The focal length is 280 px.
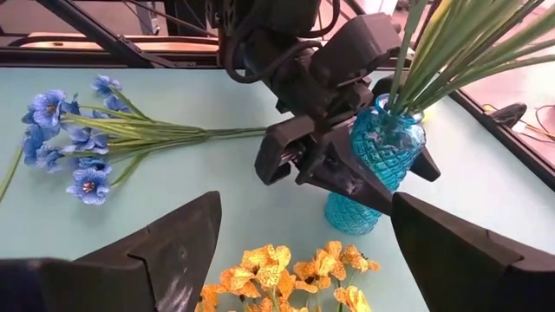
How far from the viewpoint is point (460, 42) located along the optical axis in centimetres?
13.8

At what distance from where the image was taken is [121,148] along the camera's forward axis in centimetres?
30.7

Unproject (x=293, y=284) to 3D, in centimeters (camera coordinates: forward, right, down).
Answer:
(20.6, 0.9, 9.4)

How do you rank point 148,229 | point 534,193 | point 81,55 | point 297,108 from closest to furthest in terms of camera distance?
point 148,229
point 297,108
point 534,193
point 81,55

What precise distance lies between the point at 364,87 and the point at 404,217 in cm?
14.6

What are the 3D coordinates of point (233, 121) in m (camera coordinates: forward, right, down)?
(0.374, -0.064, -0.047)

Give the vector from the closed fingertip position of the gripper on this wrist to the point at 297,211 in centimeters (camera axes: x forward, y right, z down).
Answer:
(17.8, 0.5, 3.7)

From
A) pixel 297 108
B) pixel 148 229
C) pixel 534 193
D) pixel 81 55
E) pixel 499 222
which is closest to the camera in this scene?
pixel 148 229

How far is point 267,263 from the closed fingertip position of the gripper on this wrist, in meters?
0.099

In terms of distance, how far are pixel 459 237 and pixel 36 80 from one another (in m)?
0.486

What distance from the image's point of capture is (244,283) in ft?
0.593

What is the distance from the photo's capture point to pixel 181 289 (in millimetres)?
74

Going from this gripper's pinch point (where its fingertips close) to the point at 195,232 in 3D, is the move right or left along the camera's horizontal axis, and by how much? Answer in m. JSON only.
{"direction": "left", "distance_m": 0.035}

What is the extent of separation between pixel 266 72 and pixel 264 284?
16.0 cm

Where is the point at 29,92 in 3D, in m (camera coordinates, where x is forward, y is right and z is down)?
(0.355, -0.323, -0.083)

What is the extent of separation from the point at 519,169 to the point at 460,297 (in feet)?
1.344

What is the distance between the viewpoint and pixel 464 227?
75mm

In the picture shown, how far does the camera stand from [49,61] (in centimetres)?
41.3

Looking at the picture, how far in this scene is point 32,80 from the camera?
364 millimetres

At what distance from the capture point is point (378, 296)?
23.4 centimetres

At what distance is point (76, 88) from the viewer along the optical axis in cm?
36.4

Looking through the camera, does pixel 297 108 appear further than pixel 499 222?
No

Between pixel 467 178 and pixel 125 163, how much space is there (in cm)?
40.8

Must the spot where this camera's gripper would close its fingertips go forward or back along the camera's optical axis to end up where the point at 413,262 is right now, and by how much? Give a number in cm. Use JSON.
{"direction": "back", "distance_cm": 1.9}

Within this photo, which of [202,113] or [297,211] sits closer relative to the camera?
[297,211]

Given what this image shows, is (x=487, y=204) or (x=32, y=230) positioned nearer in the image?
(x=32, y=230)

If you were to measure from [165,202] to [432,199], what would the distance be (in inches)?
11.43
